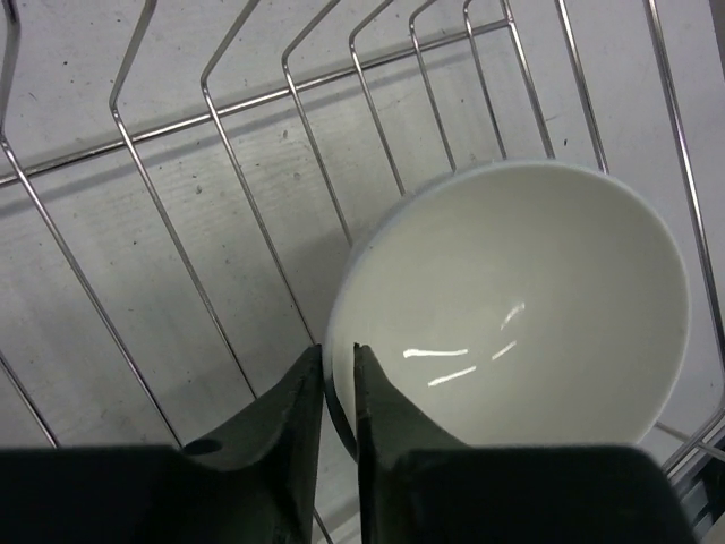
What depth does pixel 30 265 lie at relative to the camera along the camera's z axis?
15.6 centimetres

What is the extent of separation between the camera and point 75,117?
160 mm

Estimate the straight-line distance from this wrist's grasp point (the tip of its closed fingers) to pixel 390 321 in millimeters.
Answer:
22

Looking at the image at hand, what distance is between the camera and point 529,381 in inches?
6.90

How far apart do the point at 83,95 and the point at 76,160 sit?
0.02 metres

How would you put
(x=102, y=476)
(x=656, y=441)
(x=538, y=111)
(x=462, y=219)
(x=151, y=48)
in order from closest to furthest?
(x=102, y=476) → (x=462, y=219) → (x=151, y=48) → (x=538, y=111) → (x=656, y=441)

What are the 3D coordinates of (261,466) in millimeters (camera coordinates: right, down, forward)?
(-14, 25, 57)

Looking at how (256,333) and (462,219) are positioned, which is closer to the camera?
(462,219)

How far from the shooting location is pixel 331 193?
0.20 metres

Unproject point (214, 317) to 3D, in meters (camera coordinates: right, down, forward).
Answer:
(-0.064, 0.018, 0.182)

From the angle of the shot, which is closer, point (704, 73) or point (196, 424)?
point (196, 424)

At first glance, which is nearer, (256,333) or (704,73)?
(256,333)

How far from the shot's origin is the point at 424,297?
16.6 cm

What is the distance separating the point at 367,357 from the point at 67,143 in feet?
0.44

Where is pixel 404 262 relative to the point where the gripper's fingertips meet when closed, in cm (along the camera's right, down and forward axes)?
(2.1, -2.9, 0.6)

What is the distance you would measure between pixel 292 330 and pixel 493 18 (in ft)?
0.64

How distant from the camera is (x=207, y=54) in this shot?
0.18m

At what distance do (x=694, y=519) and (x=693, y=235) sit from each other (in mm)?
217

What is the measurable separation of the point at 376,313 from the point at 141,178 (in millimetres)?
105

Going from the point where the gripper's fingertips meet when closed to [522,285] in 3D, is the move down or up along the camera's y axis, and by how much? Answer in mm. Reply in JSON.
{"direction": "up", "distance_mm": 21}

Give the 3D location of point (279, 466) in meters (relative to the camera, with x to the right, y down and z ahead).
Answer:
(-0.013, 0.027, 0.063)

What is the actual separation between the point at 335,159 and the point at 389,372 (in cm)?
10.0

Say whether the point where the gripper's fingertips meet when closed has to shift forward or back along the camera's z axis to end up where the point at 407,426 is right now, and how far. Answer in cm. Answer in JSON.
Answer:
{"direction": "back", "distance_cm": 6.6}

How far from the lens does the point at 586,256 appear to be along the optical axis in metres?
0.15

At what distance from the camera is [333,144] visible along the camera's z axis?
0.20 metres

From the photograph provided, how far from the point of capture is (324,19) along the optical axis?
197 mm

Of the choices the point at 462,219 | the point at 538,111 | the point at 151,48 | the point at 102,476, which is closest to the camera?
the point at 102,476
